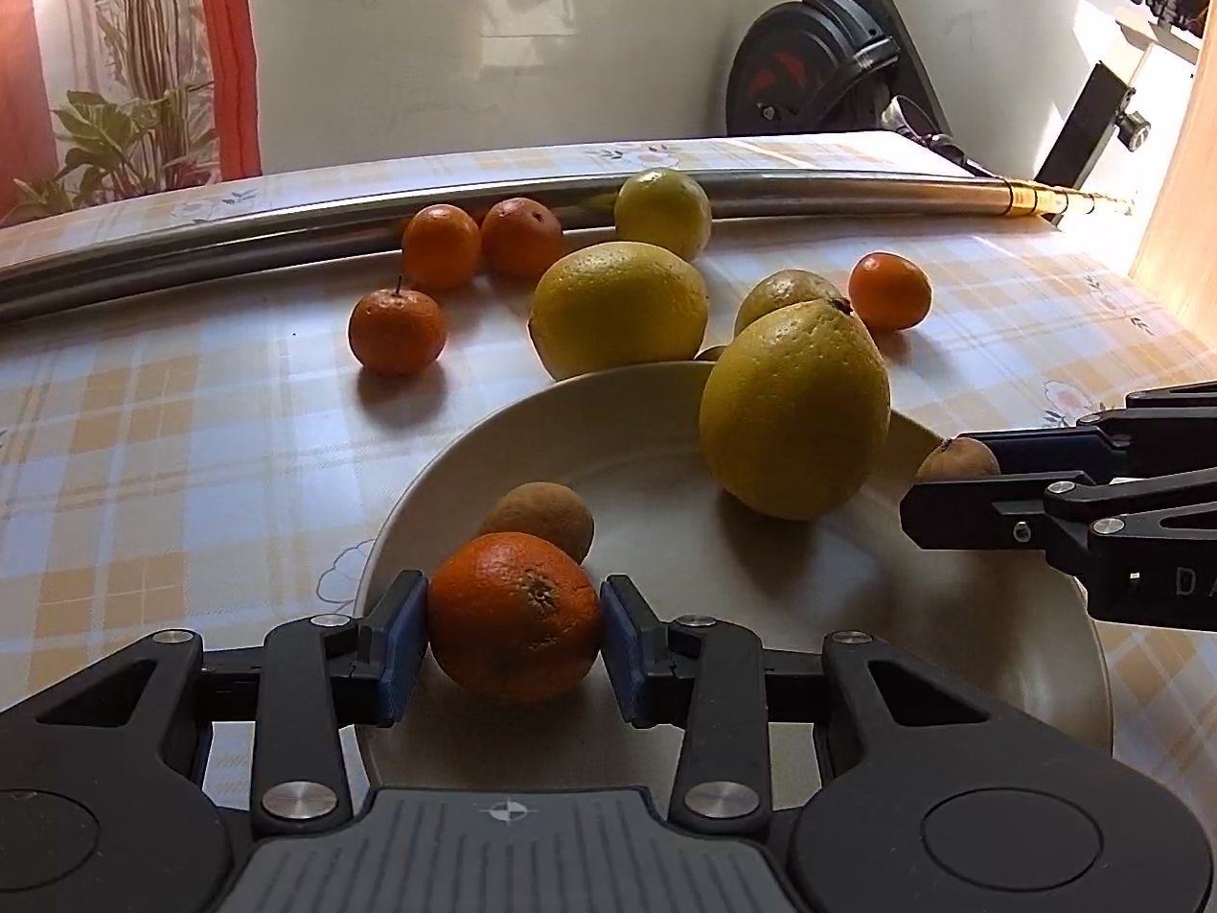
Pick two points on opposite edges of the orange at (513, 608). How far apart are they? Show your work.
True size ≈ 3.5 cm
Opposite edges: (513, 532), (513, 704)
Apparent size = 704 - 532 = 172 px
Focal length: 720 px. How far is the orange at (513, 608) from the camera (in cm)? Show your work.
Depth = focal length * true size / apparent size = 720 * 3.5 / 172 = 14.7 cm
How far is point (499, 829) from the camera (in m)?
0.057
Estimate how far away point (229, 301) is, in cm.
30.4
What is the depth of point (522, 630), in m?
0.133
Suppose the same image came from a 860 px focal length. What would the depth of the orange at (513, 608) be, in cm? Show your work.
Depth = focal length * true size / apparent size = 860 * 3.5 / 172 = 17.5 cm
